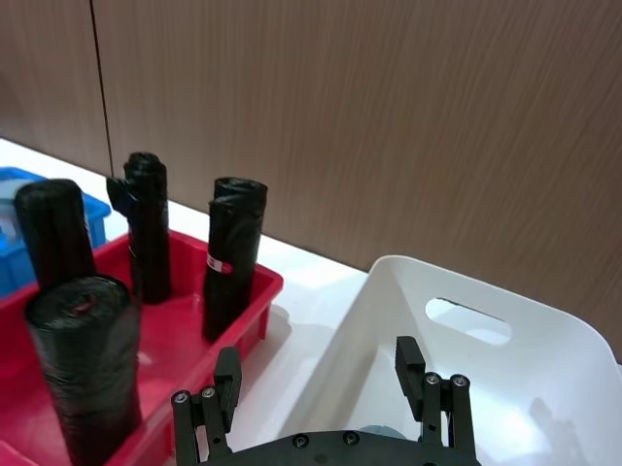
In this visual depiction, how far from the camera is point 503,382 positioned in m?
0.36

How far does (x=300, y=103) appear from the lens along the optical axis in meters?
0.47

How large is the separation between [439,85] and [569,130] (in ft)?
0.43

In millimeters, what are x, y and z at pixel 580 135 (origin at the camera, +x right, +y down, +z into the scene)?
(262, -95, 366)

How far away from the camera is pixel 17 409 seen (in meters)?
0.30

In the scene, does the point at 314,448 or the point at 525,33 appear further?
the point at 525,33

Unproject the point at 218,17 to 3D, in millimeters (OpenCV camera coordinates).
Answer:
(-111, -263, 462)

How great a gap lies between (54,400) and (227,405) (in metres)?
0.12

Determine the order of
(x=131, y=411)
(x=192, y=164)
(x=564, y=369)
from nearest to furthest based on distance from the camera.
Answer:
(x=131, y=411), (x=564, y=369), (x=192, y=164)

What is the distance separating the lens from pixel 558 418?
313 mm

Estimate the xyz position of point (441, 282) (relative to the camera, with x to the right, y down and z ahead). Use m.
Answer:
(0.122, 0.045, 0.351)

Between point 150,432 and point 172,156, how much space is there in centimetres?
43.9

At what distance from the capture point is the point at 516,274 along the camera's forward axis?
45.0cm

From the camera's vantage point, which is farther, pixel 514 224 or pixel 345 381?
pixel 514 224

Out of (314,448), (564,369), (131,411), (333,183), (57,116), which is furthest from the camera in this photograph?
(57,116)

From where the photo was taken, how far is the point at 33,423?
290mm

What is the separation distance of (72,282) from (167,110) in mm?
416

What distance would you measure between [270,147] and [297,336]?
0.818ft

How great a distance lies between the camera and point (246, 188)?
12.71 inches

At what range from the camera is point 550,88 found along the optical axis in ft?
1.18

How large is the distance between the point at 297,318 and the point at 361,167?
0.20 metres

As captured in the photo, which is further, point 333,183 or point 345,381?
point 333,183

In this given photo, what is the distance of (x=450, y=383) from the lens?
0.444 feet
